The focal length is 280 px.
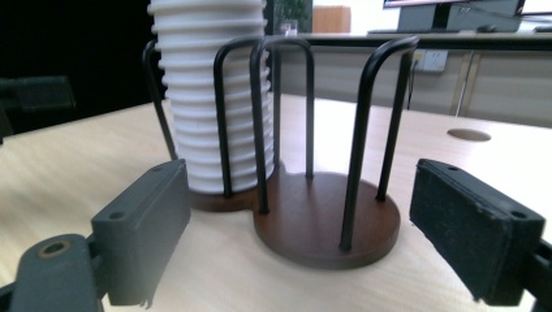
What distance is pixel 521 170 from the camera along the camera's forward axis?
0.276 m

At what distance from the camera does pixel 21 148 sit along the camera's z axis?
0.379 m

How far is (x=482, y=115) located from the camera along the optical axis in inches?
48.79

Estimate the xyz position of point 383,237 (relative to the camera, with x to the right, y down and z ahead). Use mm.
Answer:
(69, 52, 180)

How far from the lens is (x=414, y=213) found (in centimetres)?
10.1

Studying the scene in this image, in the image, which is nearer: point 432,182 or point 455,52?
point 432,182

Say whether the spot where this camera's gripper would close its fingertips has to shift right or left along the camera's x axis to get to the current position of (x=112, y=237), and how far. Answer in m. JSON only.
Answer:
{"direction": "left", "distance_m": 0.046}

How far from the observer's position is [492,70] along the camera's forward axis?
1160 millimetres

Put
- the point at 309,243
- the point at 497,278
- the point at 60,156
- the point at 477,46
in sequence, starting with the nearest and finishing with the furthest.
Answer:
the point at 497,278
the point at 309,243
the point at 60,156
the point at 477,46

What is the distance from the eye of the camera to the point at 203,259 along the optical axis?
183 mm

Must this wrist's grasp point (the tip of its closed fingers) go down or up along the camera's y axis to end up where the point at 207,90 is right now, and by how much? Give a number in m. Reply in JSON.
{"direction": "up", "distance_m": 0.053}

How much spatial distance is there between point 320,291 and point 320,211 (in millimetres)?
62

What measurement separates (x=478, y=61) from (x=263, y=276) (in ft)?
4.605

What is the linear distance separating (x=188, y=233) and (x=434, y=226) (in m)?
0.168

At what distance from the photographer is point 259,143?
7.30 inches

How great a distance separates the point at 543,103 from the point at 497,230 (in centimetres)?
145.8

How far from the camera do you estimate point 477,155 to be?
313 mm

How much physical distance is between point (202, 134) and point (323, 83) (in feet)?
4.936

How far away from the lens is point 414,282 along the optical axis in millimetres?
162

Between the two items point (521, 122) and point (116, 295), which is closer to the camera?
point (116, 295)

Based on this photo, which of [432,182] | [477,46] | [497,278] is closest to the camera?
[497,278]

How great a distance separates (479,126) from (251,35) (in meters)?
0.369

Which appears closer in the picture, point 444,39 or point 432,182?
point 432,182

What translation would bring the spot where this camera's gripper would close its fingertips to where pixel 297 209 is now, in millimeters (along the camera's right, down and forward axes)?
(7, 34, 98)

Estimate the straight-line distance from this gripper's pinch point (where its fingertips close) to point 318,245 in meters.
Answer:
0.083

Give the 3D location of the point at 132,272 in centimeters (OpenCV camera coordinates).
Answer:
(-3.4, 2.8, 6.7)

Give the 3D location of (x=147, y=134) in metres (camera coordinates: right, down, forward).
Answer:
(-0.186, -0.031, 0.410)
